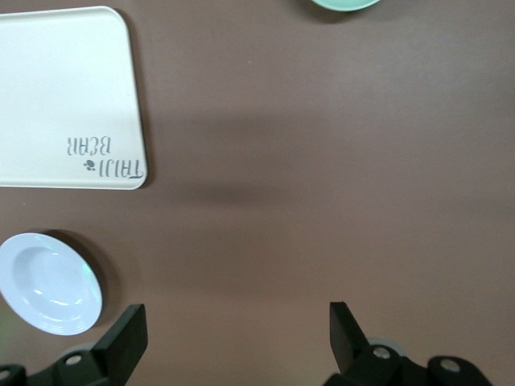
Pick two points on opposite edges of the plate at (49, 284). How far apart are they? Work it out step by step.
Actual size: about 21.8 cm
Edges: (5, 241), (90, 326)
Size in pixels = sqrt((90 - 5)^2 + (326 - 241)^2) = 120 px
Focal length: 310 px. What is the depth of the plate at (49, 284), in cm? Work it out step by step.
Depth = focal length * actual size / size in pixels = 310 * 21.8 / 120 = 56.3 cm
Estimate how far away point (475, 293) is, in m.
0.460
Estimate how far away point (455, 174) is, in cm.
41.6
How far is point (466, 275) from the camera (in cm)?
45.4
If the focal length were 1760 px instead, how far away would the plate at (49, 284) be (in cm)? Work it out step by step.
Depth = focal length * actual size / size in pixels = 1760 * 21.8 / 120 = 319.7 cm
